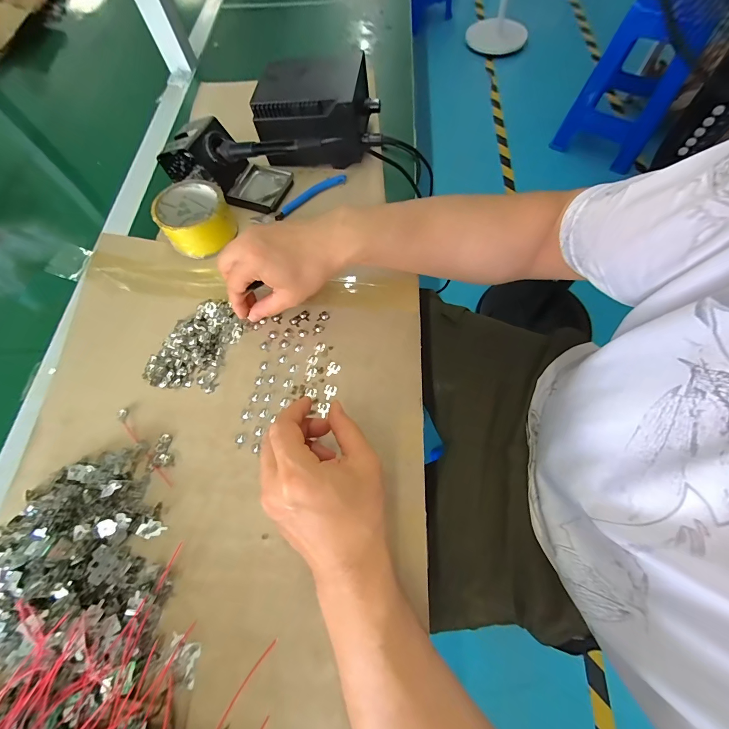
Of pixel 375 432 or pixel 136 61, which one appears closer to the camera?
pixel 375 432

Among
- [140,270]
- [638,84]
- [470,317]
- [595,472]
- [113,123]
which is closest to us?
[595,472]

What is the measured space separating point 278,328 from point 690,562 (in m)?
0.396

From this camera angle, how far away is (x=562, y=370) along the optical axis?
1.486ft

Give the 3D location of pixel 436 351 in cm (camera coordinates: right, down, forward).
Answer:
(11.6, -2.0, 51.9)

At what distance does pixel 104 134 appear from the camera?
33.78 inches

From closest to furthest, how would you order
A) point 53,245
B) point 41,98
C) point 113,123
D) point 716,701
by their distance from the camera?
point 716,701 → point 41,98 → point 113,123 → point 53,245

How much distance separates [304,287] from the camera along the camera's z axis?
0.322 m

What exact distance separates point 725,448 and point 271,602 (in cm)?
34.7

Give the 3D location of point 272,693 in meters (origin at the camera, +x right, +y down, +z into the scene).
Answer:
(-0.072, 0.258, 0.253)

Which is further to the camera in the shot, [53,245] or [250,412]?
[53,245]

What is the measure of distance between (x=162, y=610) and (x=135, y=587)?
1.18 inches

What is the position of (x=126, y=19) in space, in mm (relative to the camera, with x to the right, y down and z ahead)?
(-615, -894, 837)

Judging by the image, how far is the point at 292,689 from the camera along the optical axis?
253 millimetres

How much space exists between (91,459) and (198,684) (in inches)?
8.86

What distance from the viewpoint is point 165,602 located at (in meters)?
0.276

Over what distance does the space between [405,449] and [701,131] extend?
0.722 m

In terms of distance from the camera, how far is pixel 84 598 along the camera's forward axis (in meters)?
0.264

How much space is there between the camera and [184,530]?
301 millimetres

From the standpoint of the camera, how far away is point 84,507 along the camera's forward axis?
296mm

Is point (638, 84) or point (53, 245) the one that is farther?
point (638, 84)

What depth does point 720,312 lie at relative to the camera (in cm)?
20.4

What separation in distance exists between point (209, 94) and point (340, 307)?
534mm
